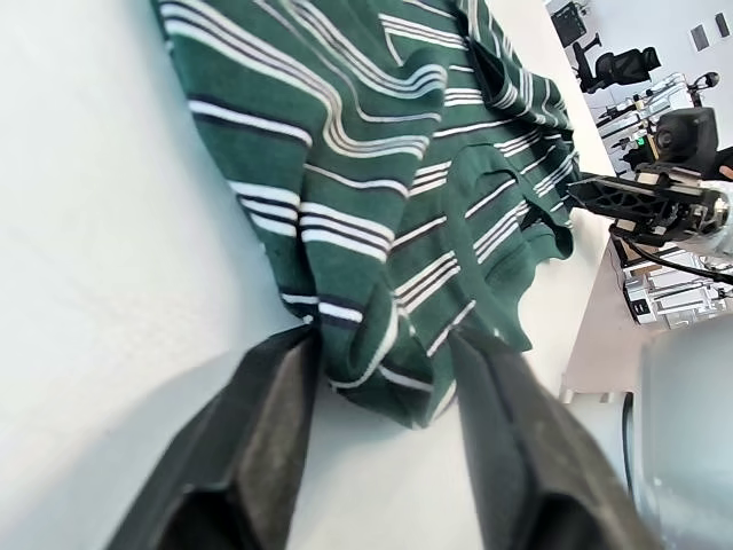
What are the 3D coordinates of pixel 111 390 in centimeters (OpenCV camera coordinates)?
(-5.1, 1.8, 6.7)

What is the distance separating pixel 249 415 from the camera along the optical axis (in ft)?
0.21

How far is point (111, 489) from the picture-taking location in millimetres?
64

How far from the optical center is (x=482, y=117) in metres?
0.23

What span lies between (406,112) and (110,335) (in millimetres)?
135

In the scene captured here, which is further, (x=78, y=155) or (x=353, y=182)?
(x=353, y=182)

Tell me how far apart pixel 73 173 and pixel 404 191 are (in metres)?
0.09

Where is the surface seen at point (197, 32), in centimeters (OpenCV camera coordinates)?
(-4.4, -6.6, 8.7)

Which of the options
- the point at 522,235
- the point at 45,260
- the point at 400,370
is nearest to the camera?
the point at 45,260

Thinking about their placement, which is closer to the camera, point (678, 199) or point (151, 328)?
point (151, 328)

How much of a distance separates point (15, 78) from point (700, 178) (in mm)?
387

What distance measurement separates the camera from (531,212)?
0.798 feet

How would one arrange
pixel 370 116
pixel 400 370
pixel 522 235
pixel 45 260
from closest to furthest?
pixel 45 260
pixel 400 370
pixel 370 116
pixel 522 235

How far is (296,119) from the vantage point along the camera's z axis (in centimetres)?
9.7

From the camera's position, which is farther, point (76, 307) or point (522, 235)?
point (522, 235)

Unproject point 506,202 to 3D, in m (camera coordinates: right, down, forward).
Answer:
(0.083, -0.060, 0.218)

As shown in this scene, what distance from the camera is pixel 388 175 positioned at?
11.9 cm

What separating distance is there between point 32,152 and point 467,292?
0.15m

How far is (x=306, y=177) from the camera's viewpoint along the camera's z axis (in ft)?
0.33

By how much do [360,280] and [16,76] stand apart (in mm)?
83

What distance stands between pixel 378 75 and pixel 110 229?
0.416 feet

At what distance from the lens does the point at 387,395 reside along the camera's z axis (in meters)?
0.10

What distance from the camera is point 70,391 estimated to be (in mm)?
63
